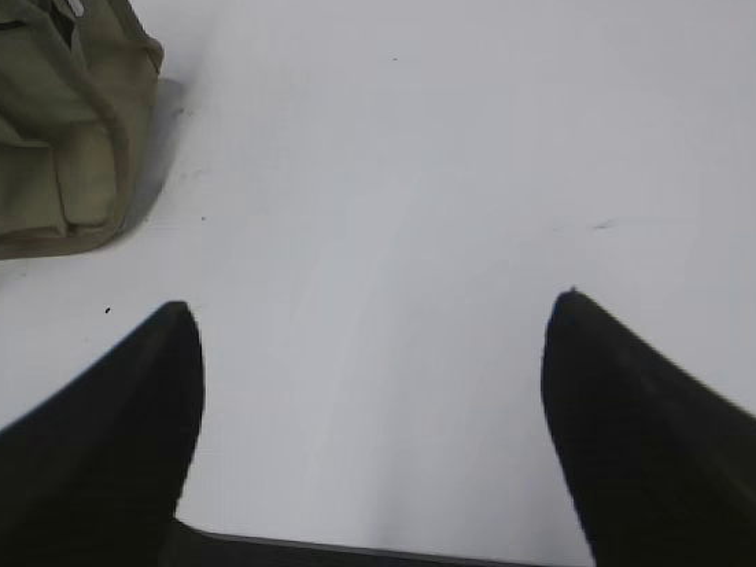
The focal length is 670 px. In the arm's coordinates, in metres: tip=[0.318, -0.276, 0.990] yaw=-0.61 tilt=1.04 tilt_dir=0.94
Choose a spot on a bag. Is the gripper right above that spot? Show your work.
Bag: at (50, 62)
Going straight down, the gripper lands at: (356, 556)
Gap right in the image ≈ -0.147 m
Gap up in the image ≈ 0.198 m
Image right, in the arm's axes = (cos(yaw), sin(yaw)) = (cos(-0.61), sin(-0.61)) = (0.820, -0.573)
Image up, in the arm's axes = (-sin(yaw), cos(yaw)) = (0.573, 0.820)
Move = gap right × image right + gap up × image up = -0.147 × (0.820, -0.573) + 0.198 × (0.573, 0.820) = (-0.007, 0.247) m
Goal = tip + move = (0.318, -0.276) + (-0.007, 0.247) = (0.311, -0.029) m
Distance to move = √((-0.007)² + 0.247²) = 0.247 m
Lined up (within 0.02 m)? 0.247 ≥ 0.02, so no
